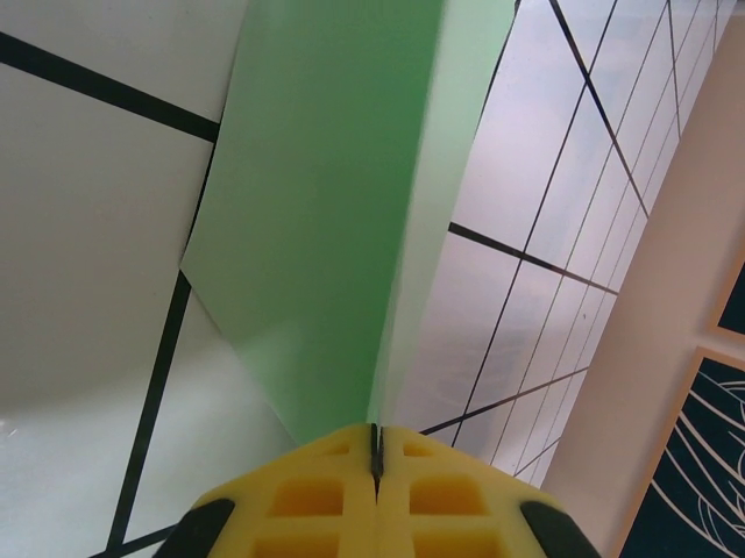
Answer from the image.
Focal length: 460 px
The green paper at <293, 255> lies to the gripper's left.
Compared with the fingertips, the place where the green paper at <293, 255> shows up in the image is higher.
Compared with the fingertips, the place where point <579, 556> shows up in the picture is lower.
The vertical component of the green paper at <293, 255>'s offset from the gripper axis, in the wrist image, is 2.8cm up.
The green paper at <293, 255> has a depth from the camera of 11.2cm.
